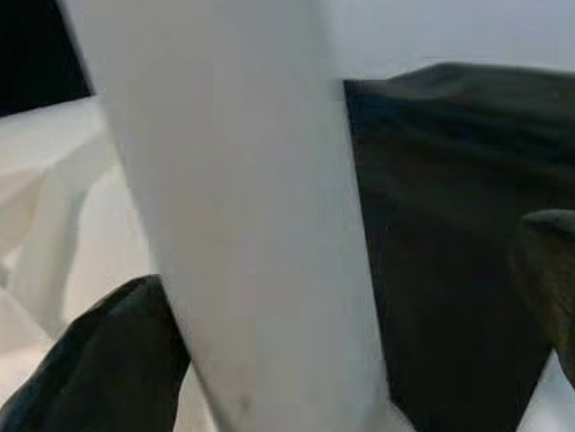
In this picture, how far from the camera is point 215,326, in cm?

I'd say 7.9 centimetres.

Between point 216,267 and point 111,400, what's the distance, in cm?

Straight line: 2.1 centimetres.

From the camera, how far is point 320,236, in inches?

2.9 inches, roughly.

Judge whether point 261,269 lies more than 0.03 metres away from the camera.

Yes.

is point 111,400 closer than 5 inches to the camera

Yes.

